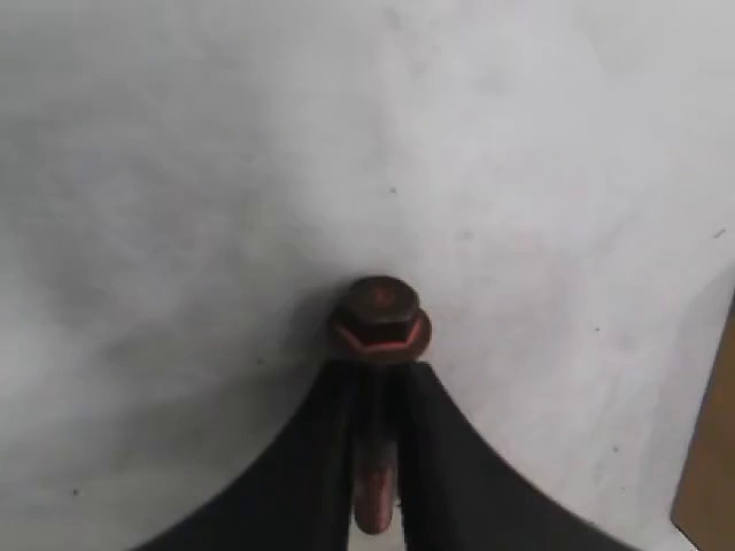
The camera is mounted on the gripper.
Depth reading at the point at column 303, row 281 in metres? Answer in a sentence. Measured from the camera, the point at column 303, row 281 is 0.107 m away.
What's the depth to the point at column 240, row 309 in metres? Answer in a sentence. From the lens, the point at column 240, row 309 is about 0.103 m away.
Please report the distance between the lens and the point at column 125, row 295. (Unit: metres) Answer in a sentence. Seen from the camera, the point at column 125, row 295 lies at a depth of 0.092 m.
What is the distance between the camera and the point at column 76, row 328 in metres? Answer in a sentence. In camera coordinates, the point at column 76, row 328 has a depth of 0.091 m.
How far away does the bolt located at column 379, row 323 sit from the point where this was shot in metres? Answer in a sentence. Relative to the camera, the bolt located at column 379, row 323 sits at a depth of 0.100 m.
